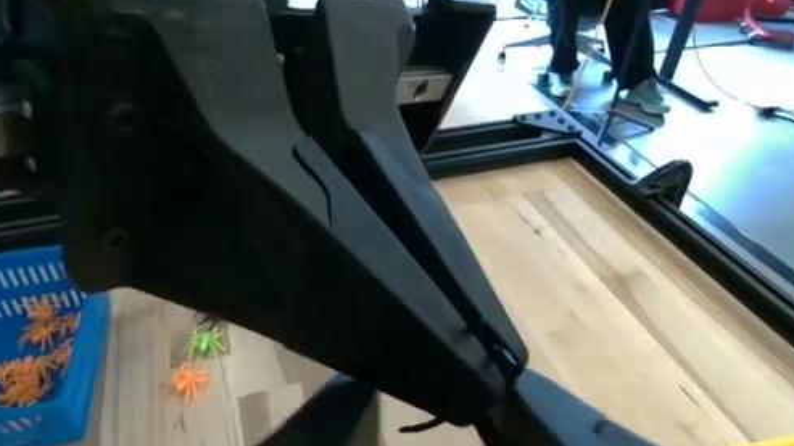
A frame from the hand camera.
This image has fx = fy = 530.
### A stop to keep the green trinket at (x=206, y=337) from being dragged toward the gripper should go on which side of the green trinket at (x=206, y=337), left or right, in the camera's view?
Right

### With the camera turning rightward, would whatever is at the centre of the current view leave the shot earlier or later than the orange trinket at (x=192, y=382)?
Later

